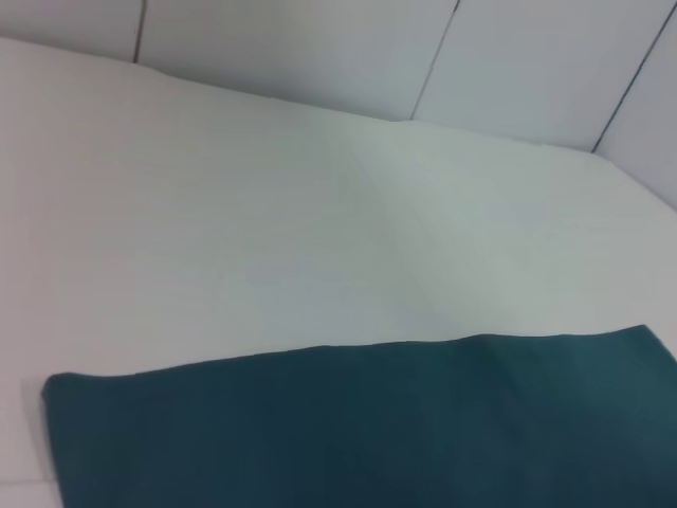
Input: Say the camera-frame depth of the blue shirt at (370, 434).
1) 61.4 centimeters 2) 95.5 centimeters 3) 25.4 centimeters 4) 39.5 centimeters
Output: 4
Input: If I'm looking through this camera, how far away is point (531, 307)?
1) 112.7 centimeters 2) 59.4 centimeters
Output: 2
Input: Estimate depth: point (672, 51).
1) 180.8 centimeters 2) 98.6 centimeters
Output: 2
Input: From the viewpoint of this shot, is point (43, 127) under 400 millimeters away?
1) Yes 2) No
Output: 2
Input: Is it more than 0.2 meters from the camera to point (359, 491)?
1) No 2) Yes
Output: 2
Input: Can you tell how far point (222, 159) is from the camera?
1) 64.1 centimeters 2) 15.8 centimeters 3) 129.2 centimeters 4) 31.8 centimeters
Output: 1
